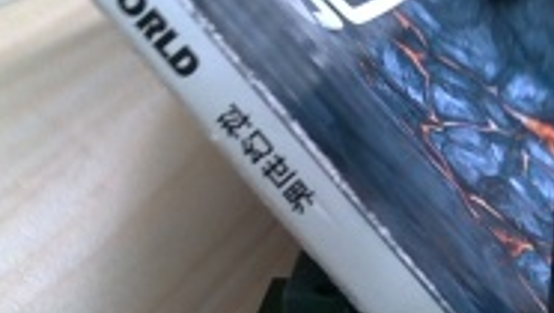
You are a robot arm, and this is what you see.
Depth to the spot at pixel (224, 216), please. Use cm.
about 16.1cm
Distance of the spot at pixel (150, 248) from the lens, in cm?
about 15.2cm
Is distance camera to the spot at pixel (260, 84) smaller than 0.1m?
yes
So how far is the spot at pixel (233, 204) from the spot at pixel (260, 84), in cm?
about 9.5cm
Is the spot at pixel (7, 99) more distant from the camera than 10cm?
yes
